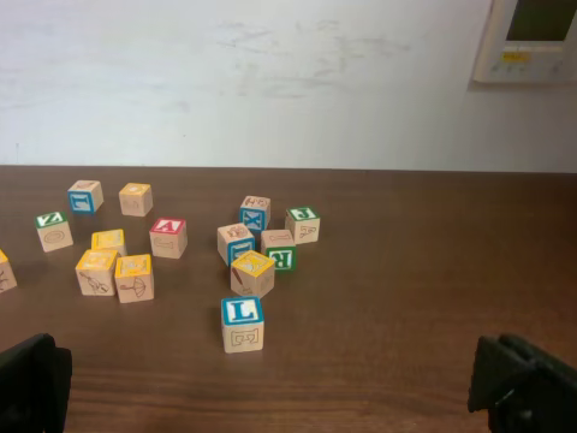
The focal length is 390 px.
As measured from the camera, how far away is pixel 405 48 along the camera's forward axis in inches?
22.21

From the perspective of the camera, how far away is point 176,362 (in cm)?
29.2

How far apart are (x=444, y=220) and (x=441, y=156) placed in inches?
7.09

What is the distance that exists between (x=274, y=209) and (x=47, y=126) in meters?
0.378

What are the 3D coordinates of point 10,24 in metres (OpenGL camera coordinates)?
(-0.378, 0.262, -0.491)

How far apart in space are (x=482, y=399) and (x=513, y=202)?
565 millimetres

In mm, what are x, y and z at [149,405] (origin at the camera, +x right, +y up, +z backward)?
(-95, -130, -259)

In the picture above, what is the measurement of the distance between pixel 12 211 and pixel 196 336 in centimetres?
33.0

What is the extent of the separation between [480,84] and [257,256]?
17.87 inches

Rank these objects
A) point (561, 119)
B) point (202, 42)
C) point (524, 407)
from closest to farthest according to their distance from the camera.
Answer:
1. point (524, 407)
2. point (202, 42)
3. point (561, 119)

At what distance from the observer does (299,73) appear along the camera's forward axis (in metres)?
0.566

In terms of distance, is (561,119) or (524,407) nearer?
(524,407)

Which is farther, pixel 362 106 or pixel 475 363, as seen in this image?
pixel 362 106

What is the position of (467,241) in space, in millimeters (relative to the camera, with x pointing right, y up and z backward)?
(208, -29, -478)

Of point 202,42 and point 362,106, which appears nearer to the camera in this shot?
point 202,42

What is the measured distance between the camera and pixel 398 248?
453mm

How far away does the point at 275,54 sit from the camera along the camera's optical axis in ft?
1.802

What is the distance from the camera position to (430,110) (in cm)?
61.3

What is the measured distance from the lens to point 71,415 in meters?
0.247

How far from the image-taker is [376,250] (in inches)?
17.53

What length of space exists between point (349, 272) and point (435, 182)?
0.955ft

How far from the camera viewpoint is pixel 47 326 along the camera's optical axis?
31.0 cm

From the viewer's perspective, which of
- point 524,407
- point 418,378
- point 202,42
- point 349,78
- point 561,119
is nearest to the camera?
point 524,407
